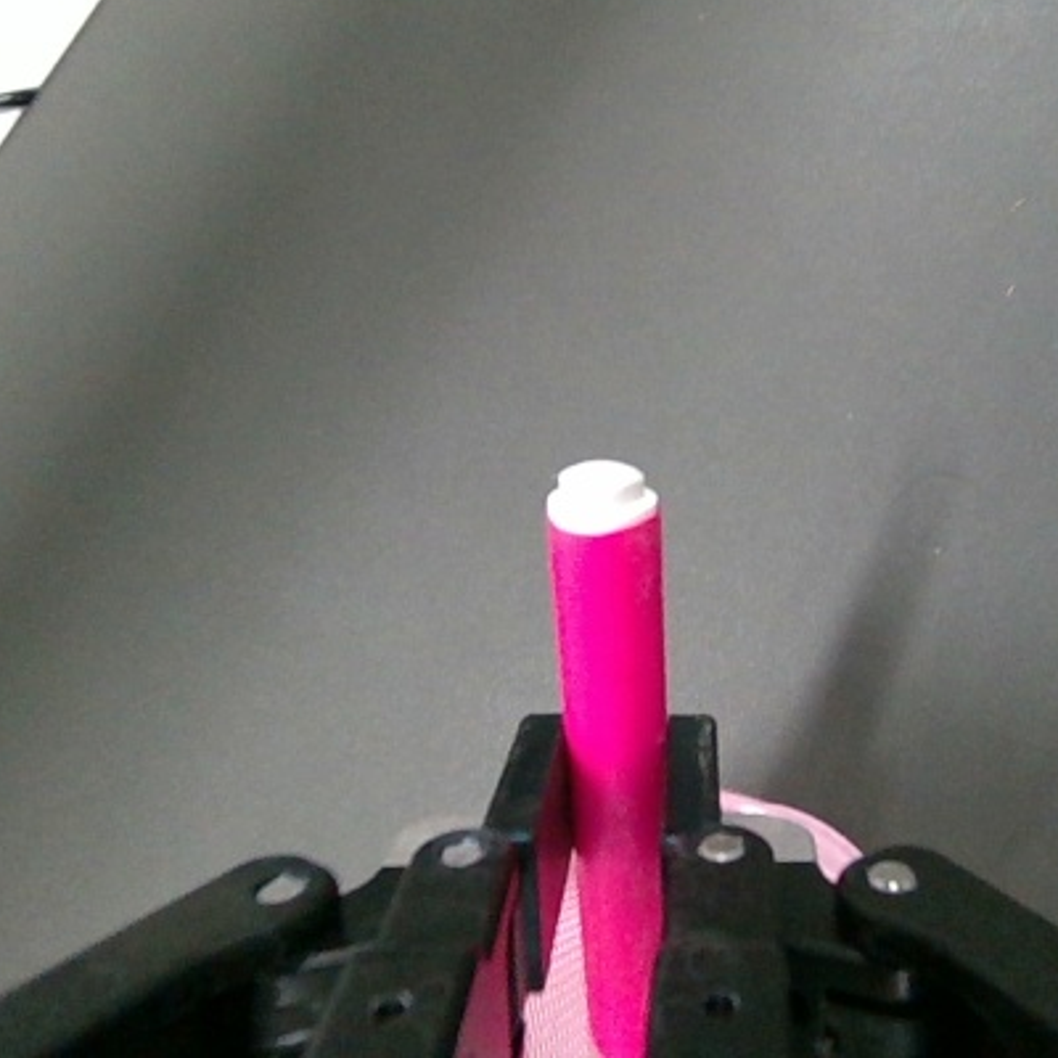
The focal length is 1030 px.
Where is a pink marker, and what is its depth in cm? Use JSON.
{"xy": [604, 509], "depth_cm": 13.6}
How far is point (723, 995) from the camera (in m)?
0.087
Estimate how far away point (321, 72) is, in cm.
36.5
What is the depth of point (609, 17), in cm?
34.9
